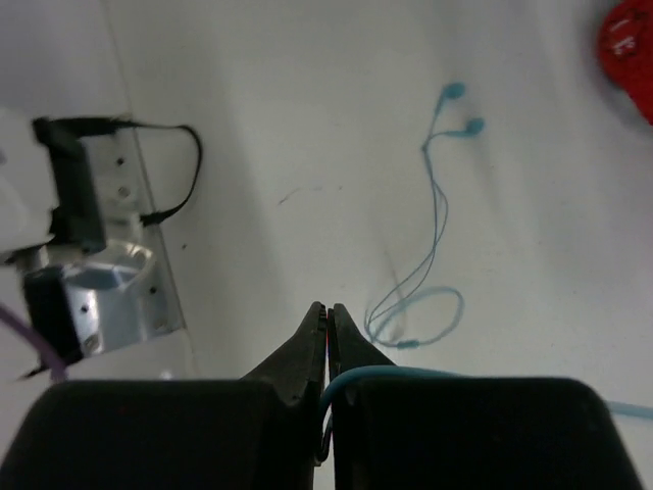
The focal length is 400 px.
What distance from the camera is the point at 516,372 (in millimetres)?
381

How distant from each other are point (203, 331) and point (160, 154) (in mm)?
167

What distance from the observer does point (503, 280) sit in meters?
0.387

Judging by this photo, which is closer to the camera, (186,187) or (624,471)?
(624,471)

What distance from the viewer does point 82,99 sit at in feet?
1.196

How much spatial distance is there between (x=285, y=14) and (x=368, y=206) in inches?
8.12

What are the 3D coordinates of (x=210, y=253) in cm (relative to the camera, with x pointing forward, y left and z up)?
(36.6, 11.0, -0.5)

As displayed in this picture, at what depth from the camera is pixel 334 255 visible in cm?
37.6

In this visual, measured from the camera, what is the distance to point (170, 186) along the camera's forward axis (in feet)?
1.206

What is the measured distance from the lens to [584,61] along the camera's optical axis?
1.353ft

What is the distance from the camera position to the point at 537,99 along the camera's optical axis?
405 mm

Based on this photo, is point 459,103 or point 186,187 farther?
point 459,103

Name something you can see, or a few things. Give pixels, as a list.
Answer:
- thin light blue cable [408,375]

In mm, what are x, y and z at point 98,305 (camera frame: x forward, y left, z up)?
(338, 198, -49)

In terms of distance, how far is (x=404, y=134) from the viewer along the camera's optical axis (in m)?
0.391

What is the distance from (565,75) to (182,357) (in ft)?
1.538

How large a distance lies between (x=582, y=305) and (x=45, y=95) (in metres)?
0.546

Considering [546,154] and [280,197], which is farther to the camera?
[546,154]
